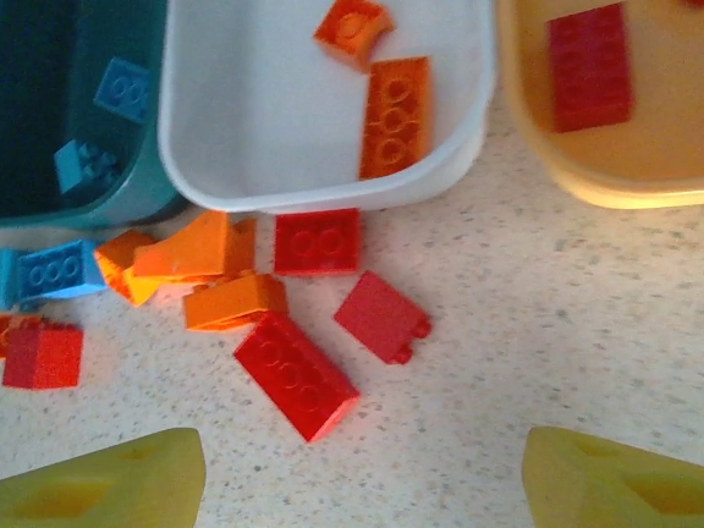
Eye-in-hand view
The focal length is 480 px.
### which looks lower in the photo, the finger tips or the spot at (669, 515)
the spot at (669, 515)

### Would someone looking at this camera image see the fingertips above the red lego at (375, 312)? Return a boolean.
false

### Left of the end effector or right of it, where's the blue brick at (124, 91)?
left

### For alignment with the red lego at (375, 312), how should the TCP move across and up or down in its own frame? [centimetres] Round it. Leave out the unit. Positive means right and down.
[1, 5]

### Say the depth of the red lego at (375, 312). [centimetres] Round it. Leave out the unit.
24

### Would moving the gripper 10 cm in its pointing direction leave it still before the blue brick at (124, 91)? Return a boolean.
true

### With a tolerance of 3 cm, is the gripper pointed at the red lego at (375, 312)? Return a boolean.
false

